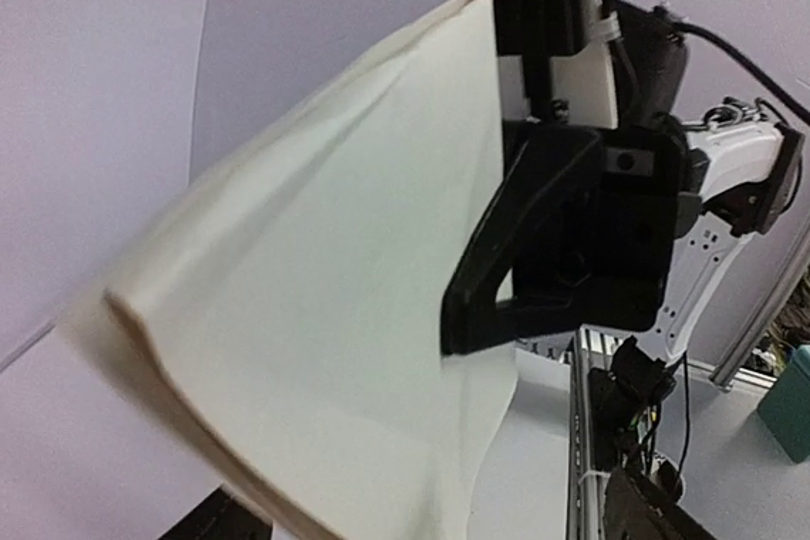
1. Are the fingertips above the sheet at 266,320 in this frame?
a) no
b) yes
a
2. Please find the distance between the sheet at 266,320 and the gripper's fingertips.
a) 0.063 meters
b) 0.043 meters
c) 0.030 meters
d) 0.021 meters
a
